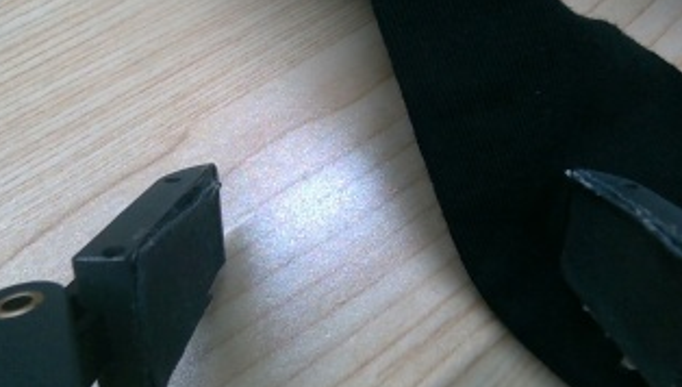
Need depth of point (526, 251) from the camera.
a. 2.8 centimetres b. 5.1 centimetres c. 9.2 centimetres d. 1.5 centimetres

c.

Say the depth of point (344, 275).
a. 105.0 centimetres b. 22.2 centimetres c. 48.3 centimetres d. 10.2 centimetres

d.

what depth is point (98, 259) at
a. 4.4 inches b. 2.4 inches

b.

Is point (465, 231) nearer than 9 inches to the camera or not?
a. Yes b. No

a.

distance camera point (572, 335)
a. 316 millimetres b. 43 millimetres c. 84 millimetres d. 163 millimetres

c.

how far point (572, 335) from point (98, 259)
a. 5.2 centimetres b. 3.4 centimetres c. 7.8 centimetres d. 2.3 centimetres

c.

